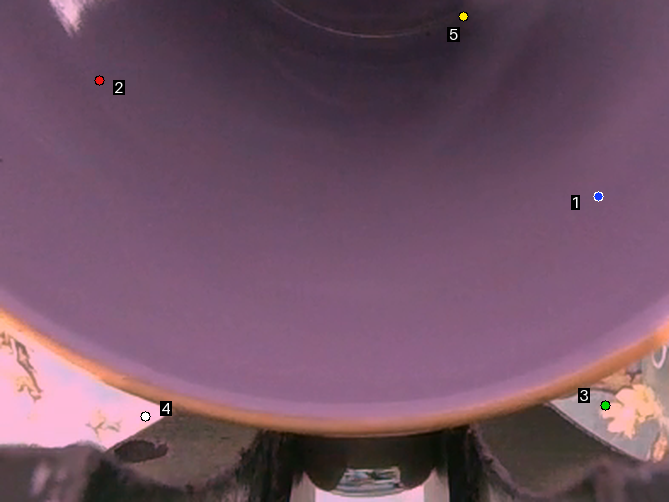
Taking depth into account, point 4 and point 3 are 5.1 in apart.
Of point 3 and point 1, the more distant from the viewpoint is point 3.
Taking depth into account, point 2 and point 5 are 3.3 in apart.
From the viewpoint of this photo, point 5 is 6.0 in away.
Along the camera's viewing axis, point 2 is 3.9 in out.
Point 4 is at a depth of 8.6 in.
